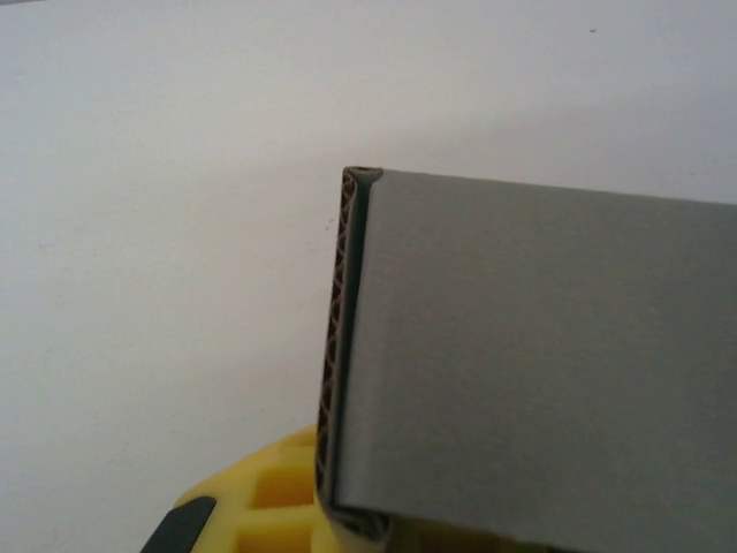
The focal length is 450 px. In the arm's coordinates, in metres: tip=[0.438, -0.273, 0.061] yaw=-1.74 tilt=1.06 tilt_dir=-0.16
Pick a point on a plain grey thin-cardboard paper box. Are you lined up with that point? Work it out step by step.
Plain grey thin-cardboard paper box: at (531, 379)
Spot straight below the gripper: (373, 444)
Gap right in the picture ≈ 0.021 m
Gap up in the picture ≈ 0.000 m
Picture right, in the arm's axes = (cos(yaw), sin(yaw)) = (cos(-1.74), sin(-1.74)) = (-0.168, -0.986)
Picture up, in the arm's axes = (-sin(yaw), cos(yaw)) = (0.986, -0.168)
Move = gap right × picture right + gap up × picture up = 0.021 × (-0.168, -0.986) + 0.000 × (0.986, -0.168) = (-0.004, -0.021) m
Target = tip + move = (0.438, -0.273) + (-0.004, -0.021) = (0.434, -0.294) m
Distance to move = √((-0.004)² + (-0.021)²) = 0.021 m
Lined up (within 0.02 m)? 0.021 ≥ 0.02, so no
